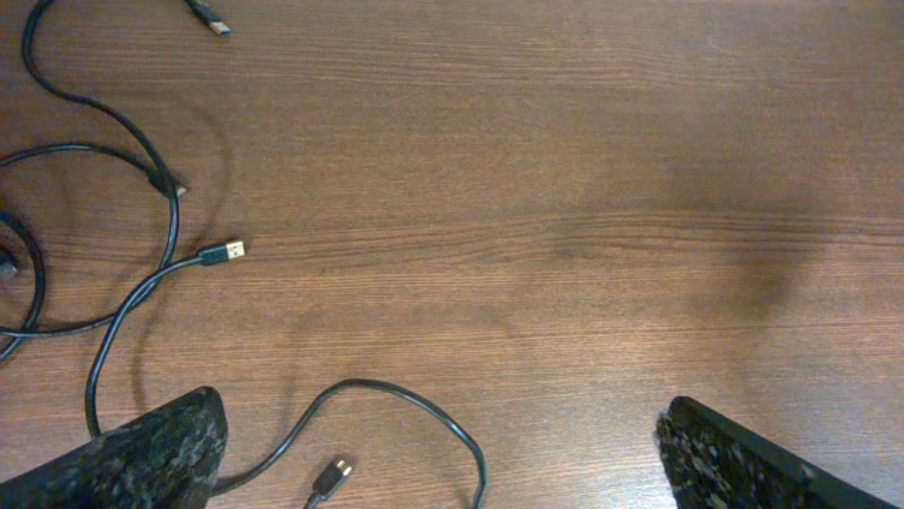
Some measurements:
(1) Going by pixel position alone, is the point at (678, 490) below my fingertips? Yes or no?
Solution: yes
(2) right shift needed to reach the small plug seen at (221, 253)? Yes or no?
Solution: no
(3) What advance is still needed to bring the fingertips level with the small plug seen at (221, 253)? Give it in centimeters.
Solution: 24.4 centimeters
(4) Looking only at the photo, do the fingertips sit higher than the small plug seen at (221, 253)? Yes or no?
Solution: no
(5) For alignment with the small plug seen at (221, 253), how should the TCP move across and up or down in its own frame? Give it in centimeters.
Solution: left 17.8 centimeters, down 8.1 centimeters
